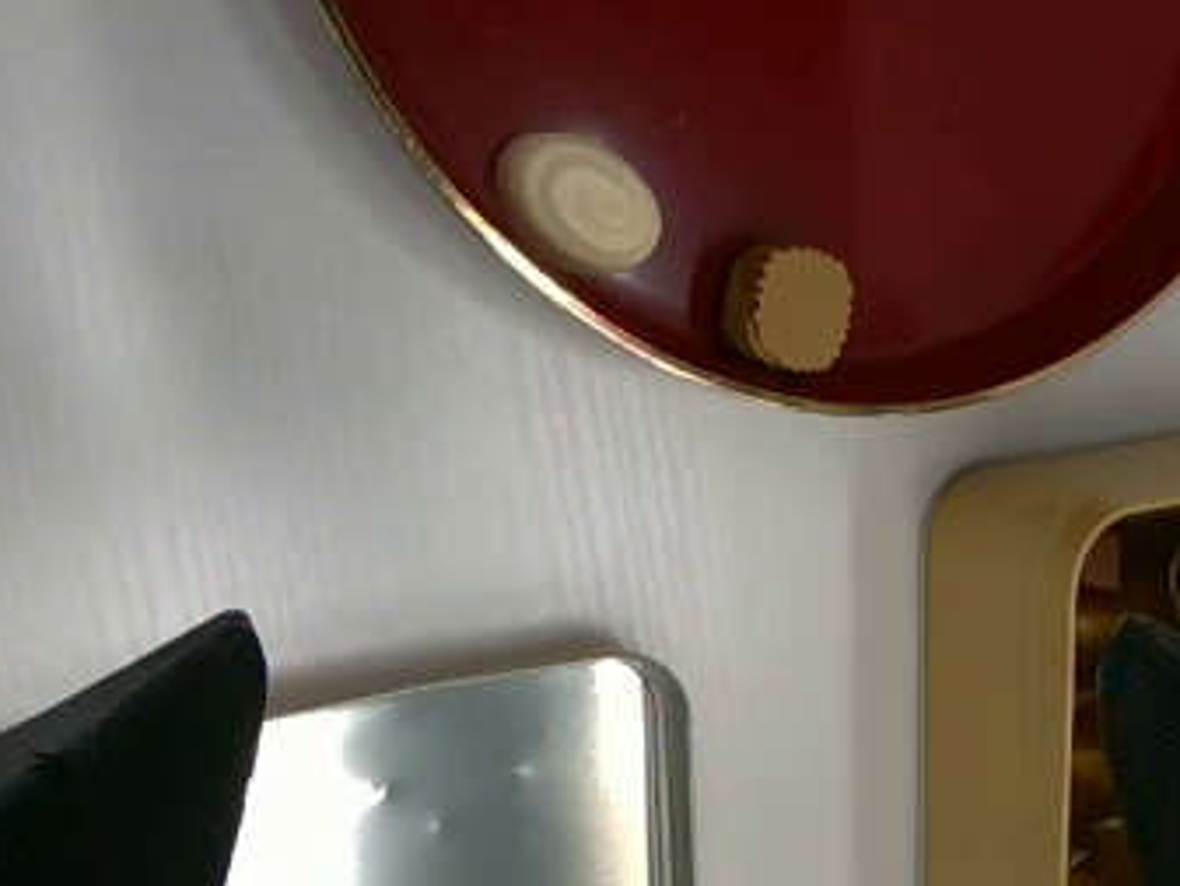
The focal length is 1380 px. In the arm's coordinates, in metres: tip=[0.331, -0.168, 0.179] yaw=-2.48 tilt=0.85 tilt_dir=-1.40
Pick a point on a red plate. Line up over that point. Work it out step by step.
Red plate: pixel (1006, 99)
Going straight down, the gripper lands at: (322, 459)
Offset right in the image ≈ 0.179 m
Offset up in the image ≈ 0.083 m
Image right, in the arm's axes = (cos(yaw), sin(yaw)) = (cos(-2.48), sin(-2.48)) = (-0.789, -0.614)
Image up, in the arm's axes = (-sin(yaw), cos(yaw)) = (0.614, -0.789)
Move = offset right · image right + offset up · image up = 0.179 · (-0.789, -0.614) + 0.083 · (0.614, -0.789) = (-0.090, -0.175) m
Target = tip + move = (0.331, -0.168) + (-0.090, -0.175) = (0.241, -0.343) m
Length of the move = √((-0.090)² + (-0.175)²) = 0.197 m
Lined up before the move (within 0.02 m)? 0.197 ≥ 0.02, so no
